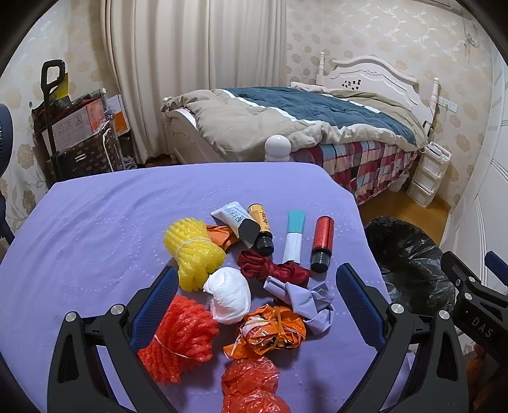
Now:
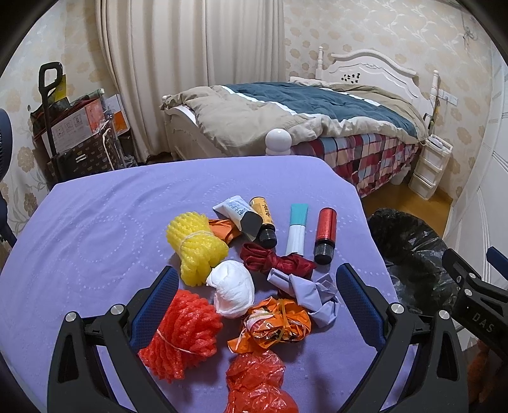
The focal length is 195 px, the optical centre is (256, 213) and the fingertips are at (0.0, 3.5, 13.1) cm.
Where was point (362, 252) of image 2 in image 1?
[358, 259]
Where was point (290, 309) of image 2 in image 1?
[286, 317]
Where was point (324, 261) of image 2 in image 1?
[320, 270]
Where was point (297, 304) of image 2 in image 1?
[293, 312]
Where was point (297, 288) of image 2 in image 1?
[292, 296]
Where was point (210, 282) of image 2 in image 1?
[206, 288]
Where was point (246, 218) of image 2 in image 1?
[244, 225]
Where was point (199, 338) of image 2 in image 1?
[195, 344]
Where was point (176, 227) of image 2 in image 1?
[174, 232]
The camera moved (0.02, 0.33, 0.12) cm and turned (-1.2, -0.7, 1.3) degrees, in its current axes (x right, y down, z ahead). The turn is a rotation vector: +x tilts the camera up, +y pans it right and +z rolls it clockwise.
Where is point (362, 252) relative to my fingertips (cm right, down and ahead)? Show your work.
Same point in image 1: (358, 259)
Lens distortion: too large to triangulate
Estimated depth ≈ 20.5 cm
Right of the camera ≈ 12.7 cm
Down from the camera ≈ 4.6 cm
Offset = (right, down, depth) - fingertips = (12.7, 4.6, 20.5) - (0.0, 3.5, 13.1) = (12.7, 1.1, 7.4) cm
Between the fingers? no
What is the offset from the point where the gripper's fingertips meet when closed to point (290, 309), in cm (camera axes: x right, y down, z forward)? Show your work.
Same point in image 1: (286, 317)
Lens distortion: too large to triangulate
Estimated depth ≈ 13.9 cm
Right of the camera ≈ 2.7 cm
Down from the camera ≈ 7.6 cm
Offset = (right, down, depth) - fingertips = (2.7, 7.6, 13.9) - (0.0, 3.5, 13.1) = (2.7, 4.1, 0.8) cm
Between the fingers? no
